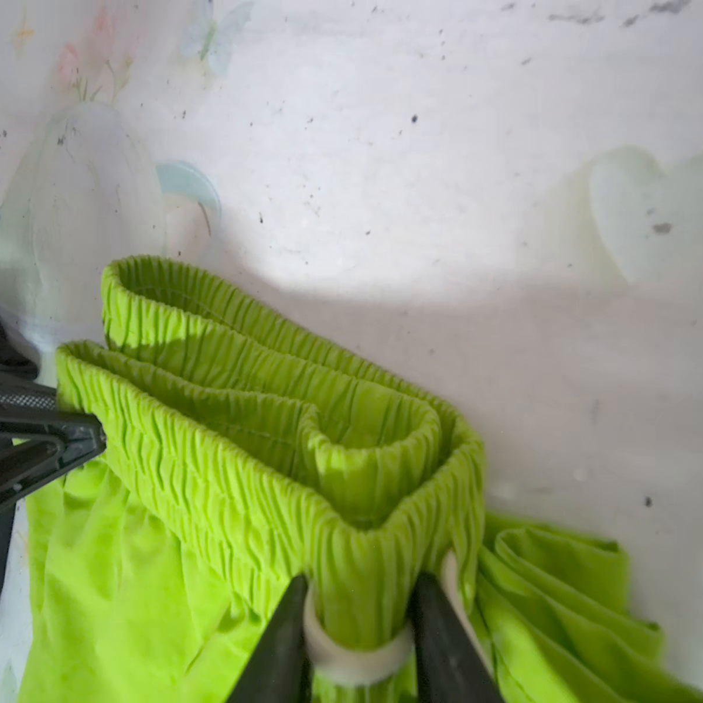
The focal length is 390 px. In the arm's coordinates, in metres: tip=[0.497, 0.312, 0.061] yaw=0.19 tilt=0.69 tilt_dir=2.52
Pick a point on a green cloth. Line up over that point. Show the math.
Green cloth: pixel (235, 521)
Spot straight below the gripper: (360, 595)
Gap right in the picture: about -0.042 m
Gap up in the picture: about 0.010 m
Picture right, in the arm's axes = (cos(yaw), sin(yaw)) = (cos(0.19), sin(0.19)) = (0.982, 0.189)
Picture up, in the arm's axes = (-sin(yaw), cos(yaw)) = (-0.189, 0.982)
Move = gap right * picture right + gap up * picture up = -0.042 * (0.982, 0.189) + 0.010 * (-0.189, 0.982) = (-0.043, 0.002) m
New position = tip + move = (0.497, 0.312) + (-0.043, 0.002) = (0.454, 0.314) m
Distance to move = sqrt((-0.043)^2 + 0.002^2) = 0.043 m
Lined up to begin with (within 0.02 m)? 0.043 >= 0.02, so no
